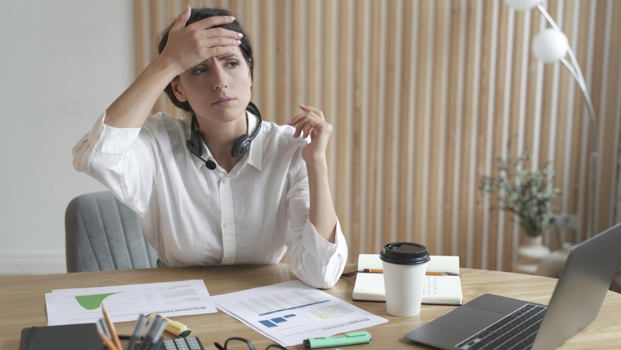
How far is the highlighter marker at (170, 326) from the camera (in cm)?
96.0
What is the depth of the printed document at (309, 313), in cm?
107.0
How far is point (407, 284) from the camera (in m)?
1.037
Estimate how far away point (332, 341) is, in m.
0.907
